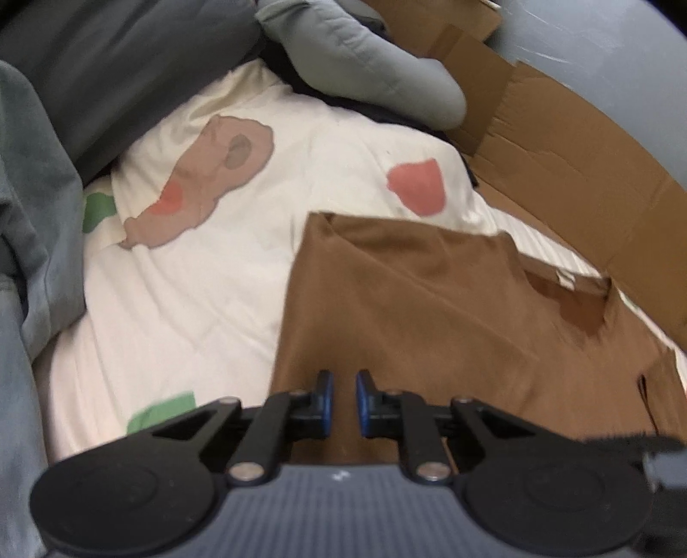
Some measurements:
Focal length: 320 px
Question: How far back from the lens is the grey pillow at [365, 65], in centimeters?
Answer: 23.5 centimeters.

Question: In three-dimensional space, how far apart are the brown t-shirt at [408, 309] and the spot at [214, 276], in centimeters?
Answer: 12.2 centimeters.

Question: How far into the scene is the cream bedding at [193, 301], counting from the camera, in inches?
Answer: 6.7 inches.

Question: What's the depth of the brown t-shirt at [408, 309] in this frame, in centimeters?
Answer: 19.3 centimeters.

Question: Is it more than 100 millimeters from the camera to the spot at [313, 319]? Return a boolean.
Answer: True

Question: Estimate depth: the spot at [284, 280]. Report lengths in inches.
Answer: 7.6 inches.

